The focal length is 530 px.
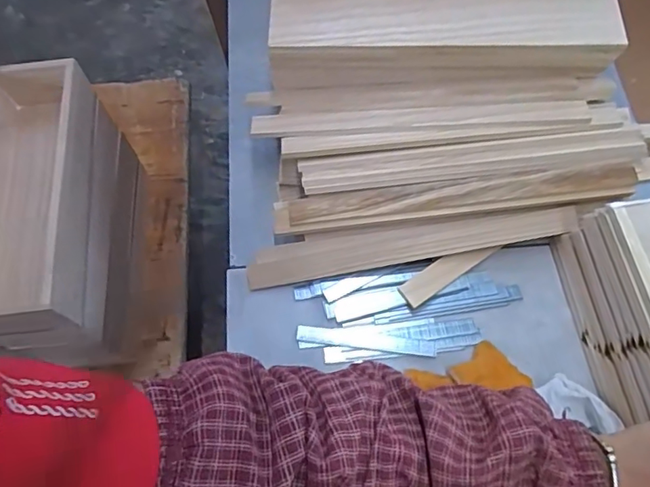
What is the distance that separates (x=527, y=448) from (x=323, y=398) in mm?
106

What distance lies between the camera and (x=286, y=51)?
430 mm

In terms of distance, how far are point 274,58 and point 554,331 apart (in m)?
0.326

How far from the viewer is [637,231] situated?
0.352 metres

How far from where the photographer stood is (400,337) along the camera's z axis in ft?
1.447

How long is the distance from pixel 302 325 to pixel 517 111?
25.5cm

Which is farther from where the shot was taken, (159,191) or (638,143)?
(159,191)

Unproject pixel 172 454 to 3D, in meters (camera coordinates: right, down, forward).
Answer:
(-0.071, 0.098, 0.242)

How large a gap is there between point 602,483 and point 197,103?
1.364 metres

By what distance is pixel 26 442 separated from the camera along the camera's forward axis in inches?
8.12

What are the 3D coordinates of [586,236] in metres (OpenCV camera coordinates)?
(0.203, -0.005, 0.414)

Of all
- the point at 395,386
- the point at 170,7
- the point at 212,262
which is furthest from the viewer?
the point at 170,7

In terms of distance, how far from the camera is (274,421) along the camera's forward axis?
26.4cm

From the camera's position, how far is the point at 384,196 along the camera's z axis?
43.9 centimetres

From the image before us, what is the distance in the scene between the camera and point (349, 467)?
25.8cm

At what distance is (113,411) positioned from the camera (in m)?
0.235

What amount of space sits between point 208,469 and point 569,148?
36.6 centimetres

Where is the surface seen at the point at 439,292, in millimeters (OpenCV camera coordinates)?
(98, 42, 453)

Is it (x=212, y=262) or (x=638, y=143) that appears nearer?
(x=638, y=143)

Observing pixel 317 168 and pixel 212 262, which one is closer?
pixel 317 168

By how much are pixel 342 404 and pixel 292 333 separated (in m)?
0.170

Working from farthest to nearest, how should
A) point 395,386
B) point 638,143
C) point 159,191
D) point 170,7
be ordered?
point 170,7 → point 159,191 → point 638,143 → point 395,386

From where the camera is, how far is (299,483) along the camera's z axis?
0.857 ft
